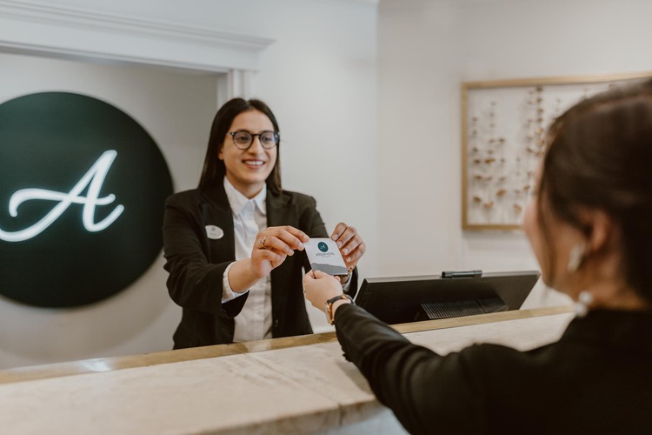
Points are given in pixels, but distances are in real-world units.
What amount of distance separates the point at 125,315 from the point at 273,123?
238 cm

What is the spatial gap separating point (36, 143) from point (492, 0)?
9.94 ft

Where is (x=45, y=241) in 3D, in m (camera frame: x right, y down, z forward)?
(-1.77, 0.15, 3.68)

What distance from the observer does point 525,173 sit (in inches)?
146

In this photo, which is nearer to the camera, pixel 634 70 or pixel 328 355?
pixel 328 355

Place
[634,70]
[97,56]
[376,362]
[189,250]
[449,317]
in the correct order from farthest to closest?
[634,70], [97,56], [189,250], [449,317], [376,362]

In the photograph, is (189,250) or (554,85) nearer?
(189,250)

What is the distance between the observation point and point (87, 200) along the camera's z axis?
3812 mm

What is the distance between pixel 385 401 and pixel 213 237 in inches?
51.2

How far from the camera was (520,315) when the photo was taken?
5.49 ft

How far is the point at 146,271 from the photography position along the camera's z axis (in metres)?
4.08

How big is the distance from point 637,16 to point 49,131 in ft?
12.1

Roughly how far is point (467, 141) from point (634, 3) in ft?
4.17

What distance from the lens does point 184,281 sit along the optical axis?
187cm

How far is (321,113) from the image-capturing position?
3.57 meters

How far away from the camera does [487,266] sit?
3822 mm

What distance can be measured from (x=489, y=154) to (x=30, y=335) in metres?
3.16

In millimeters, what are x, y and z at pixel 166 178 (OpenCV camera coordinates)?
(-1135, -275, 4145)

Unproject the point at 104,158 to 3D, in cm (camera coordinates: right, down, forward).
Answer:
(-148, -39, 388)

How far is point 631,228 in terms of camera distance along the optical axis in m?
0.69

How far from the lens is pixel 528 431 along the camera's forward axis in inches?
28.6

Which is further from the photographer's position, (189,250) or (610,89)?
(189,250)

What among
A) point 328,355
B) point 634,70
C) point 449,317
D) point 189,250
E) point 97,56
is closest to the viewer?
point 328,355
